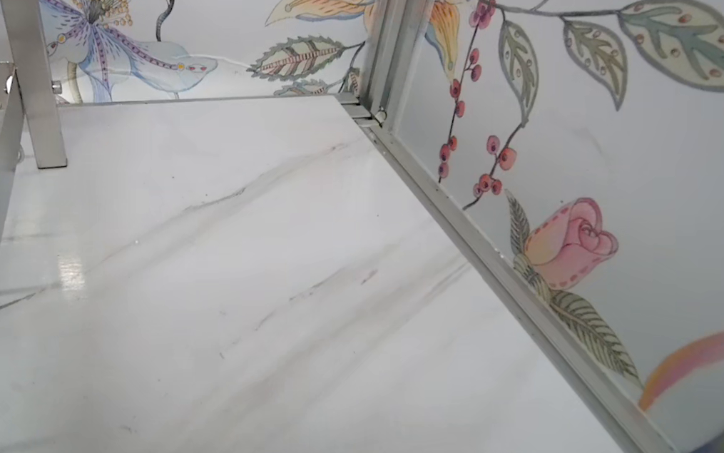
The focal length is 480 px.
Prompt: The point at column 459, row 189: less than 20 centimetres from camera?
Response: no

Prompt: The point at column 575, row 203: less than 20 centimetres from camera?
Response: no

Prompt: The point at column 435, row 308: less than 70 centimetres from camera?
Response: yes

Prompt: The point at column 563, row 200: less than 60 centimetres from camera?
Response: yes

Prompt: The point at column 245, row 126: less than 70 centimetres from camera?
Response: yes

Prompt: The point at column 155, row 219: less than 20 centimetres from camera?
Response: no

